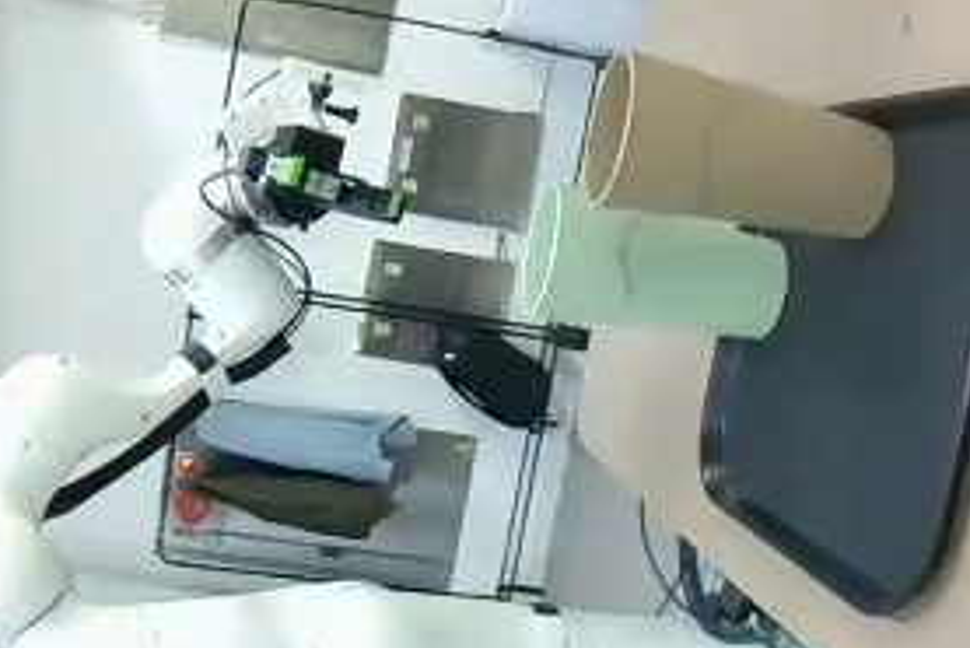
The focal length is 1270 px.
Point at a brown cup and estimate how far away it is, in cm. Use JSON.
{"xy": [688, 141], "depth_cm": 63.0}
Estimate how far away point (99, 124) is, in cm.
414.3
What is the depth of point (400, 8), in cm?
425.7
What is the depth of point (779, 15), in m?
0.88
